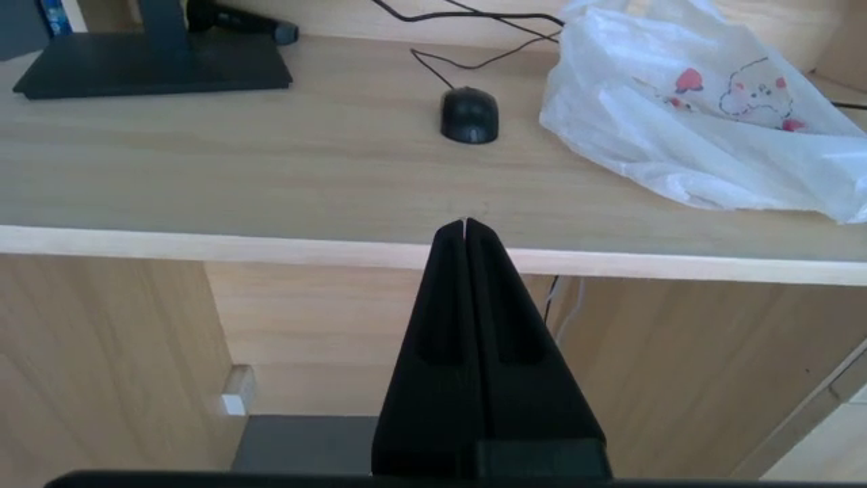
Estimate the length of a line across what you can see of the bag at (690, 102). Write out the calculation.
Physical span ≈ 24.7 cm
Edge pixels: (547, 88), (848, 119)
Apparent span = √((848 - 547)² + (119 - 88)²) = 303 px
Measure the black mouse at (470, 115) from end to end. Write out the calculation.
Physical span ≈ 4.8 cm
Edge pixels: (442, 115), (497, 115)
Apparent span = 497 - 442 = 55 px
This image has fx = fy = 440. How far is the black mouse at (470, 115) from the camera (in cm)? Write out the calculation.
Depth = focal length · physical span / apparent span = 440 · 4.8 / 55 = 38.4 cm
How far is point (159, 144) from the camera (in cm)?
33.4
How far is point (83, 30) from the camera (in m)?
0.507
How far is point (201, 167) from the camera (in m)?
0.310
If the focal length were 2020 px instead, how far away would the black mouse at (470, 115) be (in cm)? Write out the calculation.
Depth = focal length · physical span / apparent span = 2020 · 4.8 / 55 = 176.3 cm
